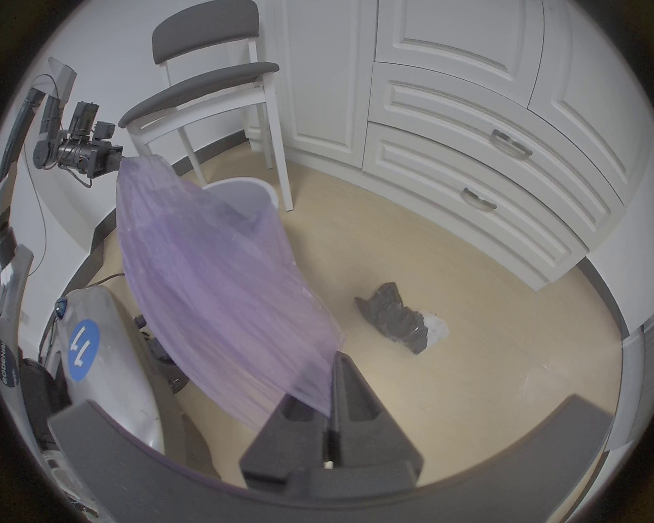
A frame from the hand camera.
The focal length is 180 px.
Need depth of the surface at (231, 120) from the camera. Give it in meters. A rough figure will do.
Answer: 0.88m
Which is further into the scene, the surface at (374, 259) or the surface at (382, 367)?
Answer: the surface at (374, 259)
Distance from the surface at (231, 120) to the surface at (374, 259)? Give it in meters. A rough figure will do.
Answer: 1.27m
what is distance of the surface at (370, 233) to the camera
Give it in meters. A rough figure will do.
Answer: 0.53m
